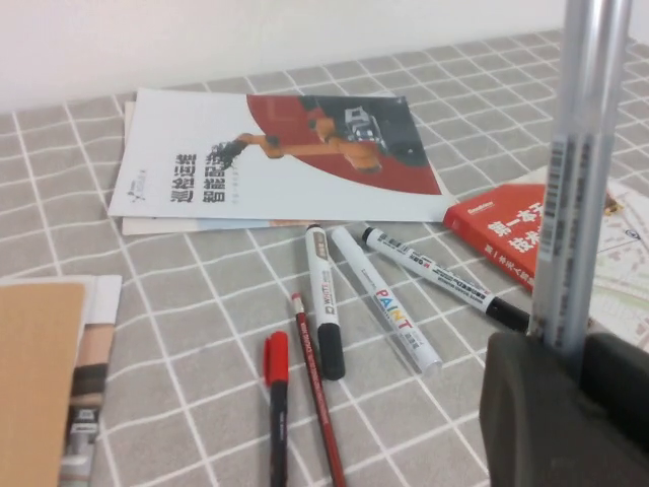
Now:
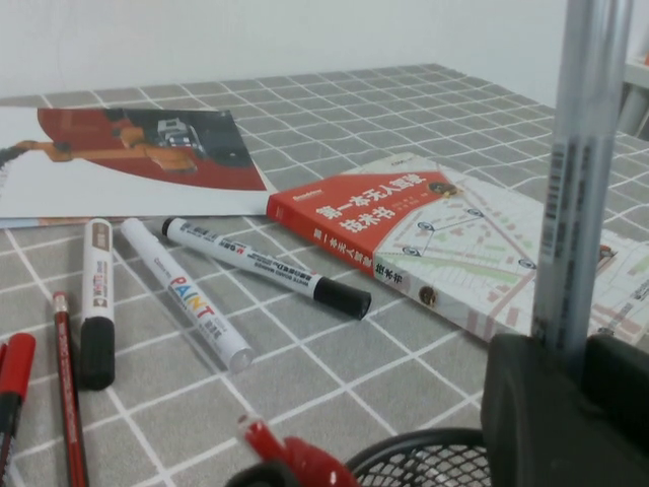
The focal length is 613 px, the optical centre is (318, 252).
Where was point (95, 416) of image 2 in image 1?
[335, 401]
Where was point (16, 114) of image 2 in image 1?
[231, 102]
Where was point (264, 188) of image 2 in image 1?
[439, 192]
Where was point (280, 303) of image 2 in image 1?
[458, 315]
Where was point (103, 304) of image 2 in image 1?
[332, 312]
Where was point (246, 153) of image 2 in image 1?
[422, 149]
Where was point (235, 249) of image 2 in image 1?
[423, 263]
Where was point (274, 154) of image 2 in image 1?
[446, 150]
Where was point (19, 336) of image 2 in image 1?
[277, 334]
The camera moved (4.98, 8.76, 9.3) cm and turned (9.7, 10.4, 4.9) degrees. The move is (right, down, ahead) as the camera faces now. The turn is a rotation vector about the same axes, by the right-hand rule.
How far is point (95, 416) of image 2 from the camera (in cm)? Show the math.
Same point in image 1: (335, 401)
Lens distortion: small
Without the rotation = (335, 401) rotated by (-9.7, -10.4, -4.9) degrees = (239, 522)
Parallax in x = 239 - 95 = 144 px
Pixels from centre = 239 - 318 = -79 px
Depth = (focal length * move right - pixels from centre * move ahead) / parallax = (613 * 4.98 - (-79) * 9.3) / 144 = (3052.74 - (-734.7)) / 144 = 3787.44 / 144 = 26.3 cm
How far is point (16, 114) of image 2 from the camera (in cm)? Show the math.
Same point in image 1: (231, 102)
Lens distortion: small
Without the rotation = (231, 102) rotated by (-9.7, -10.4, -4.9) degrees = (108, 217)
Parallax in y = 217 - 114 = 103 px
Pixels from centre = 217 - 252 = -35 px
Depth = (focal length * move down - pixels from centre * move ahead) / parallax = (613 * 8.76 - (-35) * 9.3) / 103 = (5369.88 - (-325.5)) / 103 = 5695.38 / 103 = 55.3 cm
